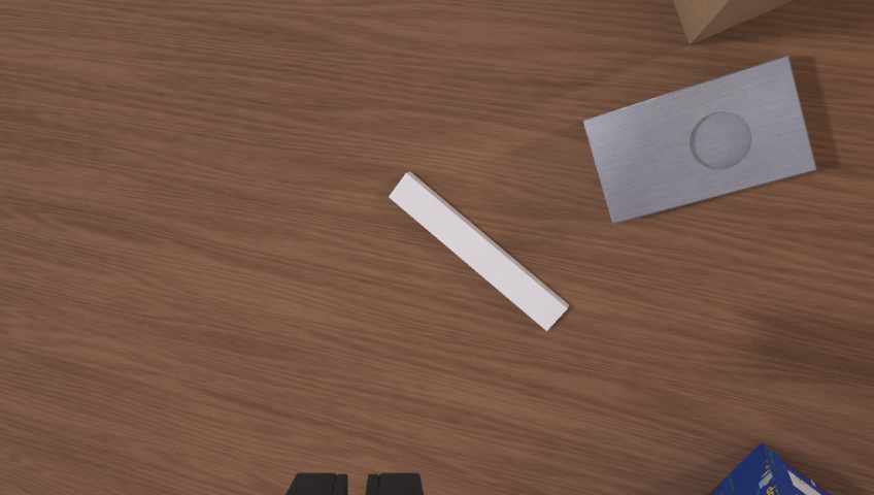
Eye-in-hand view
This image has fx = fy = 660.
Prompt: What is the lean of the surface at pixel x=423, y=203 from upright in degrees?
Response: 90°.

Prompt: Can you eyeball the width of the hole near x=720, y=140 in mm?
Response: 20 mm.

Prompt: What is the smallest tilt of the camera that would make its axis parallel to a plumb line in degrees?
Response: 21°.

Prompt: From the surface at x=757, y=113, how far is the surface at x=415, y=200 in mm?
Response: 138 mm.

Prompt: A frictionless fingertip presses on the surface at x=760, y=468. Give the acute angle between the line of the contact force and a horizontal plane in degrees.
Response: 0°.

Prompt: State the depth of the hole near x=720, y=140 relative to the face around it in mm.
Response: 4 mm.

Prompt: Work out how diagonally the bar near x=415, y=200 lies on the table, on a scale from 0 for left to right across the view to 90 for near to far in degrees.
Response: 38°.

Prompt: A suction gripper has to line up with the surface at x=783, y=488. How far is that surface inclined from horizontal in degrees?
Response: 90°.

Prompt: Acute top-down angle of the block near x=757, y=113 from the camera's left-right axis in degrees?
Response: 19°.

